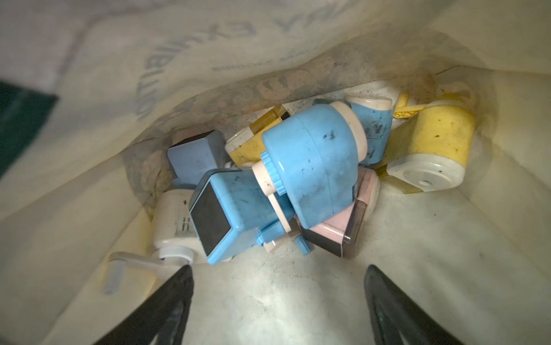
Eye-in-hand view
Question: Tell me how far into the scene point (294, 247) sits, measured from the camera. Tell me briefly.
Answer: The image puts point (294, 247) at a depth of 21.3 cm.

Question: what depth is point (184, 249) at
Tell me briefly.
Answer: The scene depth at point (184, 249) is 18.2 cm.

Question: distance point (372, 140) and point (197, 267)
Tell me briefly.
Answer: The distance separating point (372, 140) and point (197, 267) is roughly 23.0 cm.

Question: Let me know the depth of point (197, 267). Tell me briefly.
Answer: From the lens, point (197, 267) is about 22.0 cm away.

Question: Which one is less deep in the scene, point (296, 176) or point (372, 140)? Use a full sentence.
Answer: In this photo, of point (296, 176) and point (372, 140), the one closer to the camera is point (296, 176).

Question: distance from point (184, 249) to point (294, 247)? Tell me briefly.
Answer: From point (184, 249) to point (294, 247) it is 11.1 cm.

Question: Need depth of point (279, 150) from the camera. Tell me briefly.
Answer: Point (279, 150) has a depth from the camera of 12.2 cm.

